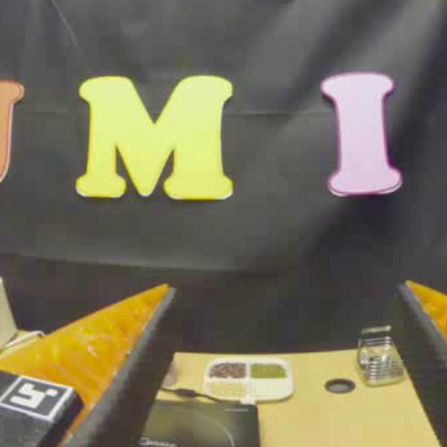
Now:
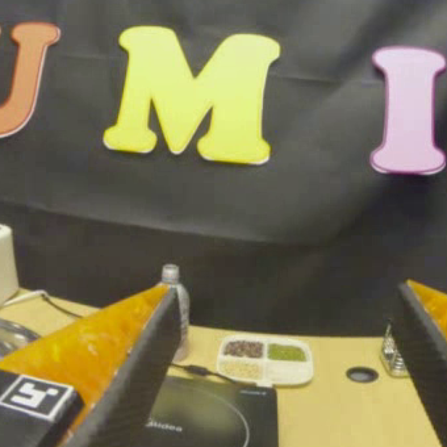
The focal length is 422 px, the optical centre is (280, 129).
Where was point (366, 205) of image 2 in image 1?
[328, 228]
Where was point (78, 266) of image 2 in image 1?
[67, 306]
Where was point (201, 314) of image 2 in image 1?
[187, 341]
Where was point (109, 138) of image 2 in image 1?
[82, 186]
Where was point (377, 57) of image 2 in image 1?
[326, 85]
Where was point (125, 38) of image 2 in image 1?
[85, 90]
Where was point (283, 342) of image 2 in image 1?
[263, 361]
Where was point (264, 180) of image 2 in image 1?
[230, 213]
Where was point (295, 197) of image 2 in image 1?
[261, 226]
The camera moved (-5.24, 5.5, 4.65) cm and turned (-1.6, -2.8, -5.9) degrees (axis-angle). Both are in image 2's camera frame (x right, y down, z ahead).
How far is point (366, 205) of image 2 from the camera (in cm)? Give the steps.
In image 1: (328, 228)
Lens distortion: too large to triangulate
Depth by eye ≈ 87.8 cm
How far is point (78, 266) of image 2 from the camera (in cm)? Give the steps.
In image 1: (67, 306)
Lens distortion: too large to triangulate
Depth by eye ≈ 84.3 cm
